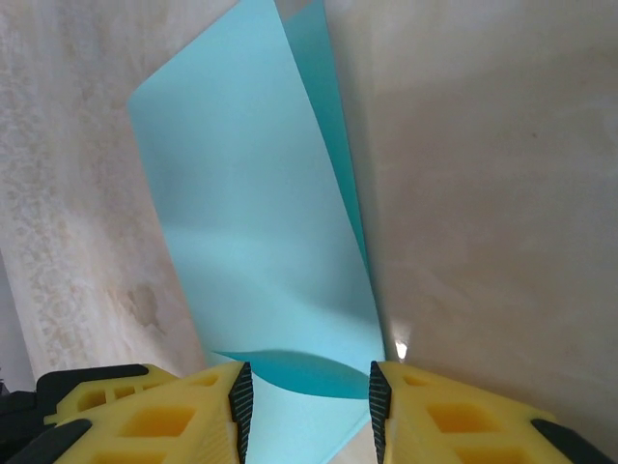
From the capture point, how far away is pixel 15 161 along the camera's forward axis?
0.360m

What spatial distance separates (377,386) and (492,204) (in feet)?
0.155

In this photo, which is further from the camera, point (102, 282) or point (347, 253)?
point (102, 282)

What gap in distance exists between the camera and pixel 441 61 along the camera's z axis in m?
0.074

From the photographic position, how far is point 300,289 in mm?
116

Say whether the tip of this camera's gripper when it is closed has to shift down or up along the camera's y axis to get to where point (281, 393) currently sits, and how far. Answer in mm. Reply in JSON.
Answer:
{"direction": "down", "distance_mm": 21}

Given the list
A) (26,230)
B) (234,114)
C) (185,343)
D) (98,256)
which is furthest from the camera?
(26,230)

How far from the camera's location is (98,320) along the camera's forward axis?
0.917 feet

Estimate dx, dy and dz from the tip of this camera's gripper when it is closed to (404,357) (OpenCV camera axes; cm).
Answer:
(2.3, -0.5, 0.2)

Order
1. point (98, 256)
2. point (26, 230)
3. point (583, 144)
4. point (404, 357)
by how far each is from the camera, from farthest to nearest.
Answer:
point (26, 230), point (98, 256), point (404, 357), point (583, 144)

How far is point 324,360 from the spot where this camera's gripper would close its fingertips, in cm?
2.2

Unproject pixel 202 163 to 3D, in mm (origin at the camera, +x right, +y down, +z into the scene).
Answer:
(-39, -26, 138)

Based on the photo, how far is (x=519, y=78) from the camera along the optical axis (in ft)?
0.215

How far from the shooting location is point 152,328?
20.8 cm

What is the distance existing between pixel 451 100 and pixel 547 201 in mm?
26

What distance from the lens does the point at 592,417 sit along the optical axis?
69 mm

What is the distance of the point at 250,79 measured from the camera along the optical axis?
111 millimetres

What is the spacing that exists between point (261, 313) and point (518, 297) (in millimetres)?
84

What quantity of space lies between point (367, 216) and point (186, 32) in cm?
9.2

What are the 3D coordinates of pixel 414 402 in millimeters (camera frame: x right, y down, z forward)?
(19, 30, 69)

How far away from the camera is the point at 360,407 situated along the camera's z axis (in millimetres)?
109

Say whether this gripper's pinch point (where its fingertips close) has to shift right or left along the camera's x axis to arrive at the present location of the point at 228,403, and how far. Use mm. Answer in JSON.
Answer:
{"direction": "left", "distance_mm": 17}

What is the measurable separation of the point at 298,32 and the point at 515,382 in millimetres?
95

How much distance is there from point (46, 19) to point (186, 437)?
259mm

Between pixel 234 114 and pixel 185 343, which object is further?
pixel 185 343

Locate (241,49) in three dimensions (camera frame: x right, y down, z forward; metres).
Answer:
(-0.020, -0.055, 0.111)

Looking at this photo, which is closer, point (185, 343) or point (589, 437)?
point (589, 437)
